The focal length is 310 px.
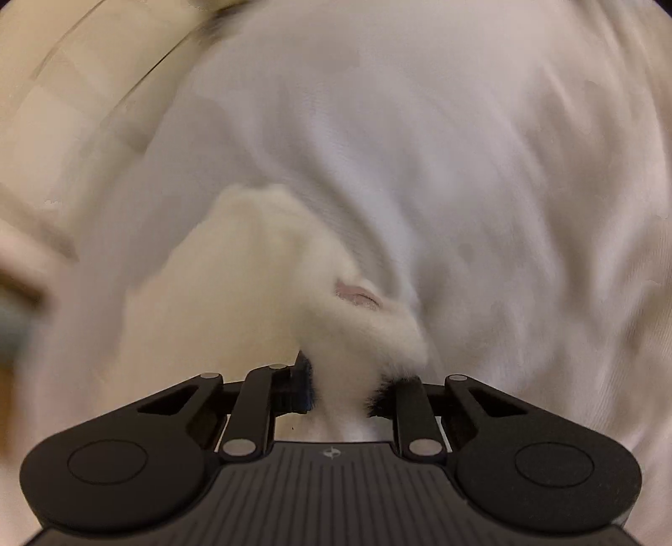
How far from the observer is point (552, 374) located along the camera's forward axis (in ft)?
0.420

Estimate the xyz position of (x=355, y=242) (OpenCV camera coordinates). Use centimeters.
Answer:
(1.4, -2.7, 20.1)

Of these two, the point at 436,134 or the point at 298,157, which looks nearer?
the point at 436,134

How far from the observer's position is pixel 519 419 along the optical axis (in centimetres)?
6.0

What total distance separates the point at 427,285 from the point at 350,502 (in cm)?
14.6

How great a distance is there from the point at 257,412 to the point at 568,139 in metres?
0.229

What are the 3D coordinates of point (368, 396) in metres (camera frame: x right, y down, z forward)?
(0.011, 0.037, 0.097)

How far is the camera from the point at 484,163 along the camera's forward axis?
0.554ft

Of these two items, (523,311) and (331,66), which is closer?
(523,311)

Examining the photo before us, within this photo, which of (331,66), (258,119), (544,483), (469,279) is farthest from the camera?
(258,119)

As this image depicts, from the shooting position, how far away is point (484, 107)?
167 mm

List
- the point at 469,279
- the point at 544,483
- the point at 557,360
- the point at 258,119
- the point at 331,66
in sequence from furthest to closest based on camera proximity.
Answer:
the point at 258,119
the point at 331,66
the point at 469,279
the point at 557,360
the point at 544,483

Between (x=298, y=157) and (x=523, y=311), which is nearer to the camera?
(x=523, y=311)

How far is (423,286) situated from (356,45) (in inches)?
9.19

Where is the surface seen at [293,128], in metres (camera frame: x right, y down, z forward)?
(-0.039, -0.148, 0.268)

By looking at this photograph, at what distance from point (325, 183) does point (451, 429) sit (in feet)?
0.642

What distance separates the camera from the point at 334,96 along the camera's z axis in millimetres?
235

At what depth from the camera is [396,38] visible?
20.6cm

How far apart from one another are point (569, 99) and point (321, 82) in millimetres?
218

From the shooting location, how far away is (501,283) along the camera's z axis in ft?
0.508

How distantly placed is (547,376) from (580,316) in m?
0.037

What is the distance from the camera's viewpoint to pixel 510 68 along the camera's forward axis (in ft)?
0.522

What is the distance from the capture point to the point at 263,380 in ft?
0.294
